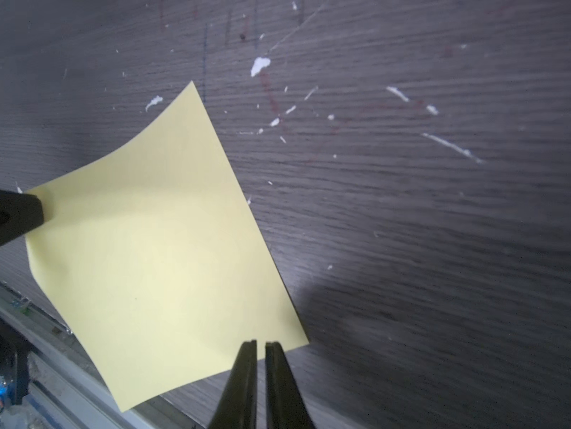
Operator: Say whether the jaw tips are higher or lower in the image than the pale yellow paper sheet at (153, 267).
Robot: Lower.
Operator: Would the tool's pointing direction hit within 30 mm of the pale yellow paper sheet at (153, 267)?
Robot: No.
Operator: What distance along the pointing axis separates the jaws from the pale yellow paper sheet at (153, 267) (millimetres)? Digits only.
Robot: 48
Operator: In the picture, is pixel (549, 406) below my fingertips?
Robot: Yes.
